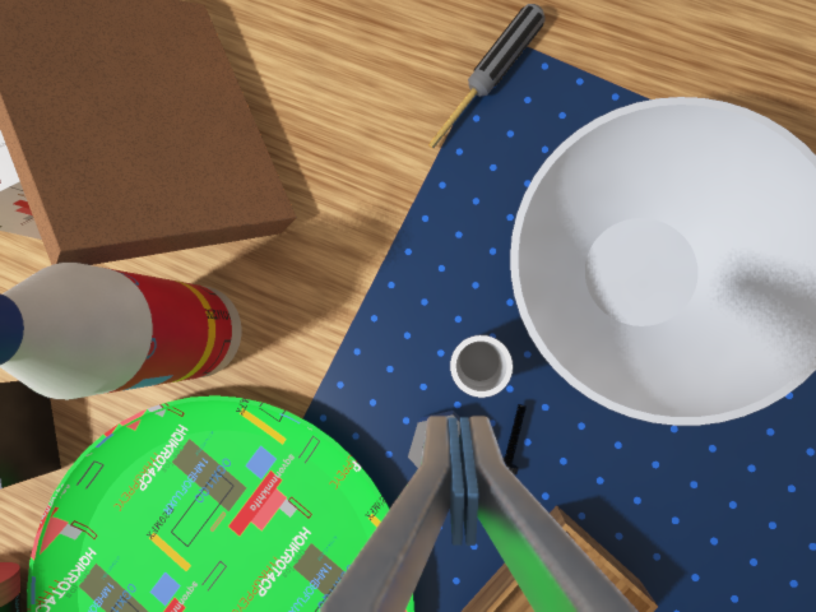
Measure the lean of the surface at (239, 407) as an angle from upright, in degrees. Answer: 52
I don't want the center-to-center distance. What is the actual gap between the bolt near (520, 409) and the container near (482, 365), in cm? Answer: 2.0
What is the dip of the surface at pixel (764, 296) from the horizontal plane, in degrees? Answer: 49
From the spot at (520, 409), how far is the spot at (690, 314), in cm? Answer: 11.9
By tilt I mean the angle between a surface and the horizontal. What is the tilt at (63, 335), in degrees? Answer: 61
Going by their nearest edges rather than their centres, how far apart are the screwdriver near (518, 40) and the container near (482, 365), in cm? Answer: 12.7
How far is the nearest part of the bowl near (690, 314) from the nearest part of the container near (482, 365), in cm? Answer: 1.6
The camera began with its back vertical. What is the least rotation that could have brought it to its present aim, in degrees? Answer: 83
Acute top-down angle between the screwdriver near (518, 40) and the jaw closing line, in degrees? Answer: 51
